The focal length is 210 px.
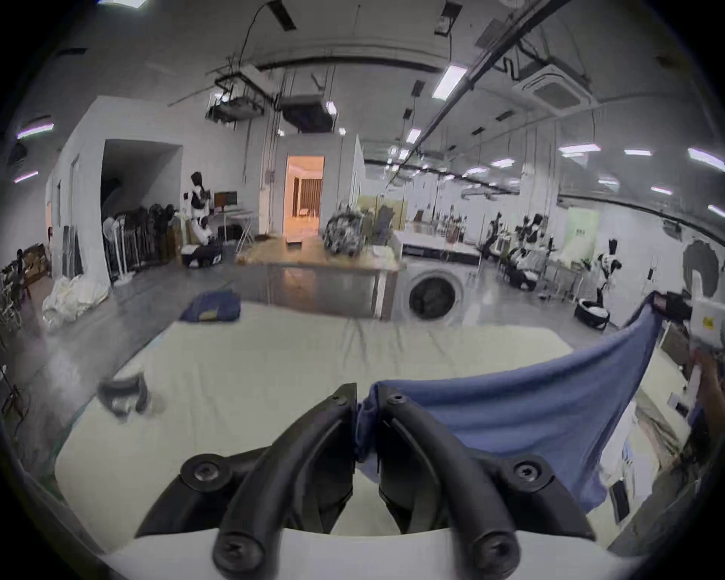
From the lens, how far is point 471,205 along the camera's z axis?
21.787ft

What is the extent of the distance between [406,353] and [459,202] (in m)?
7.551

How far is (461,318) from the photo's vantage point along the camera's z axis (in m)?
1.543

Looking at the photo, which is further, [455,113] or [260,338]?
[455,113]

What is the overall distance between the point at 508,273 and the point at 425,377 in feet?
13.974

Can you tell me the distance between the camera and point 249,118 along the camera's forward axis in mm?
4024

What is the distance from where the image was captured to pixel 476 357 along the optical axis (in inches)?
29.35

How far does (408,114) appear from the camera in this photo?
5749 mm

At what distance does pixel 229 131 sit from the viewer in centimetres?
387.5

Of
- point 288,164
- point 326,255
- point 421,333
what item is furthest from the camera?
point 288,164

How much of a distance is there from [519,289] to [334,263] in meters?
4.129

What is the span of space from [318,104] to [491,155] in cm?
620.9

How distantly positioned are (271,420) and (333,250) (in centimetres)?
107.8

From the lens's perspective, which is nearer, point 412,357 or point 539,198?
point 412,357

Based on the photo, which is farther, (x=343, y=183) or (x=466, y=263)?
(x=343, y=183)

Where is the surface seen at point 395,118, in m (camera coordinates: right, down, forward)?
(1.163, -6.056, 5.936)

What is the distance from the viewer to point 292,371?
61.0 centimetres

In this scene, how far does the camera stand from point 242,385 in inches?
20.11

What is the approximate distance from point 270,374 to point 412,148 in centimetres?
809.9

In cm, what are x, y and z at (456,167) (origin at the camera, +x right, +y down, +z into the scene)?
(337.5, -446.2, 648.4)

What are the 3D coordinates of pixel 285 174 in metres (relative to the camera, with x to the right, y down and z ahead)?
(-2.257, -3.396, 5.463)

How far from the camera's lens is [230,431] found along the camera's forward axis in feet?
1.223

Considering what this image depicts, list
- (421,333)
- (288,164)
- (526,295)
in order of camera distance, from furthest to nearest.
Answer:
1. (288,164)
2. (526,295)
3. (421,333)
